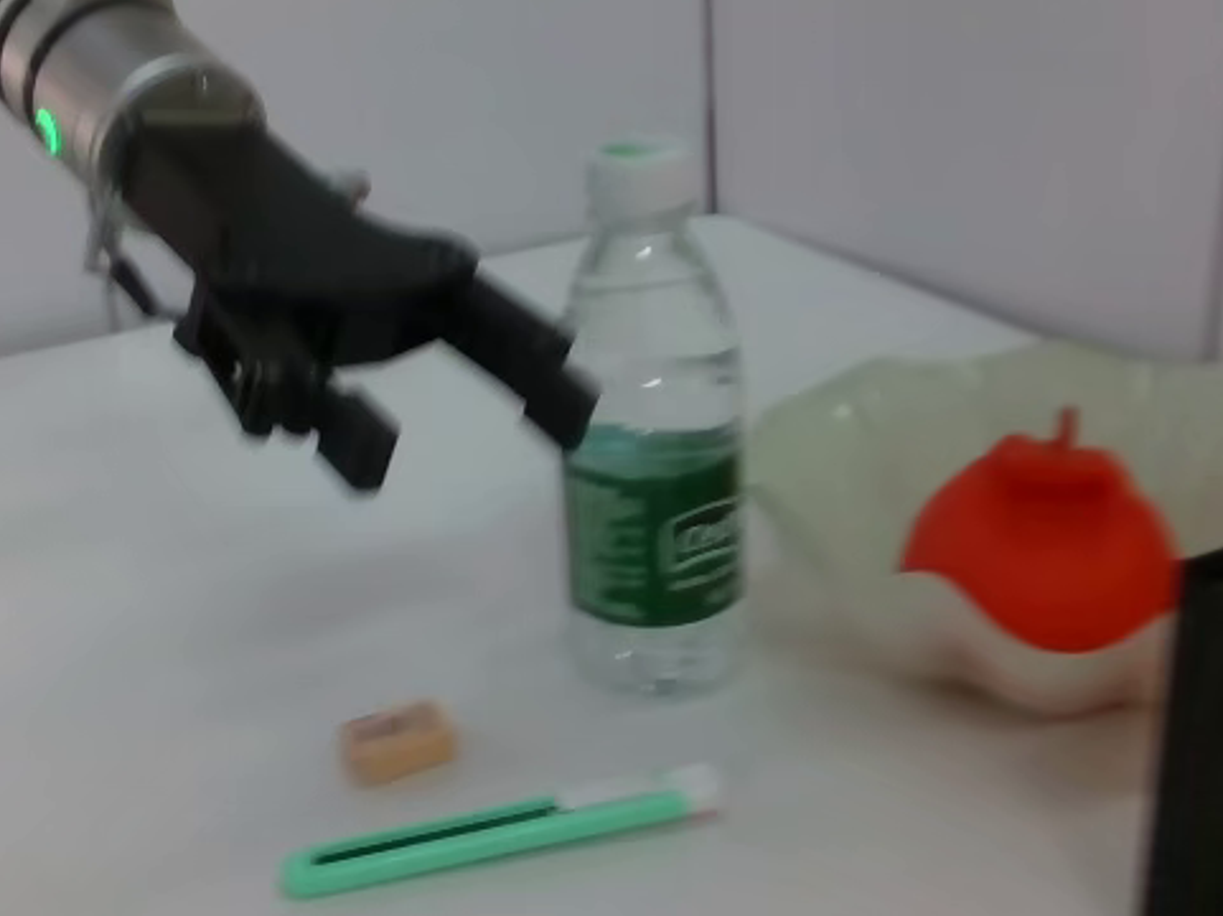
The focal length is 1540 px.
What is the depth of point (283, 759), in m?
0.493
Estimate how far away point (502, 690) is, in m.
0.520
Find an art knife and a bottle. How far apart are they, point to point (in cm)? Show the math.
Art knife: at (502, 833), depth ≈ 43.7 cm
Bottle: at (654, 461), depth ≈ 46.9 cm
Difference in the image plane ≈ 11.4 cm
Depth difference = 46.9 - 43.7 = 3.2 cm
Total distance = sqrt(difference in the image plane^2 + depth difference^2) = sqrt(11.4^2 + 3.2^2) = 11.8 cm
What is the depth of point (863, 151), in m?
0.894
